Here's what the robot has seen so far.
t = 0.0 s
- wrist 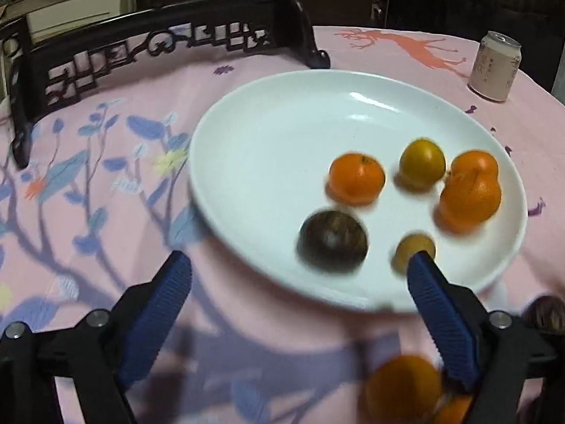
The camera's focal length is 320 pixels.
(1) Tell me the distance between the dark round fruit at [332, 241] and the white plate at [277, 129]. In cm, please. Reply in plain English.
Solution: Best guess: 13.9 cm.
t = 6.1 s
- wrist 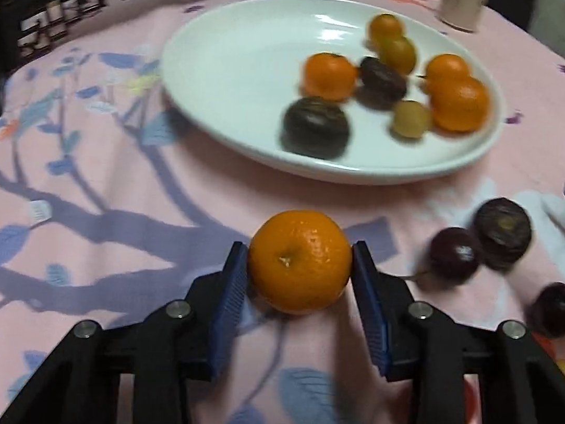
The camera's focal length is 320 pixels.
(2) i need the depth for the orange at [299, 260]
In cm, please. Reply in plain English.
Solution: Roughly 10.7 cm from the viewpoint.
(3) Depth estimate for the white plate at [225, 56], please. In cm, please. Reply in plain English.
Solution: 25.1 cm.
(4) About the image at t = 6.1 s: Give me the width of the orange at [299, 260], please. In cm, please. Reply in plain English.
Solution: About 3.8 cm.
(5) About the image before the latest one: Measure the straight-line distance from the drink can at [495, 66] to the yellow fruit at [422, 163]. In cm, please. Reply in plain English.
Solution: Estimated: 26.4 cm.
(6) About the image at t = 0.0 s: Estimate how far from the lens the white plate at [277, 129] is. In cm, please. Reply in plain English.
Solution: 28.0 cm.
